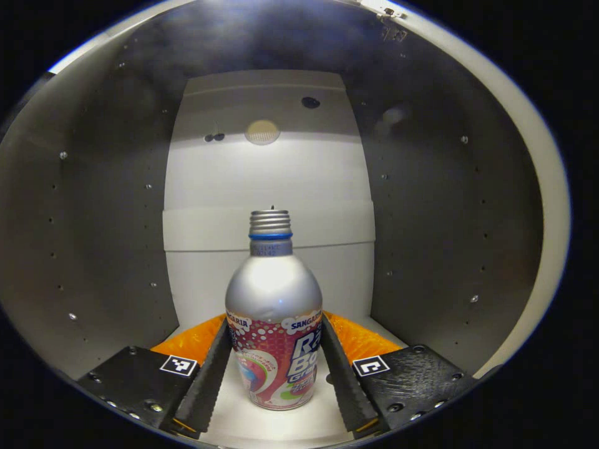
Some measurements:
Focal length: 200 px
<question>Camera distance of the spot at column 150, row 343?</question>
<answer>Approx. 0.171 meters.</answer>
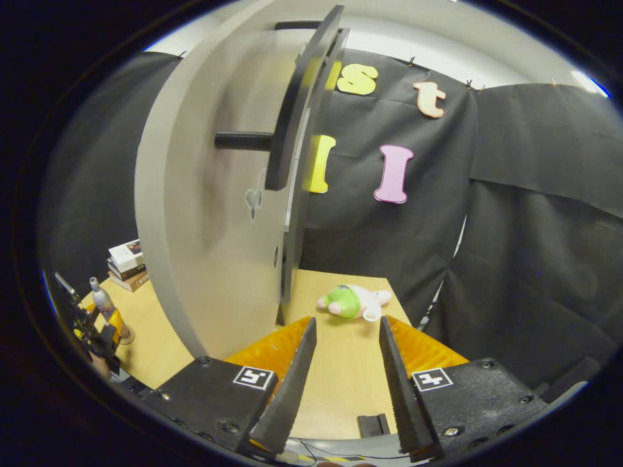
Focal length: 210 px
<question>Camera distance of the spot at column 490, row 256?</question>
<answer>Approx. 0.686 meters.</answer>
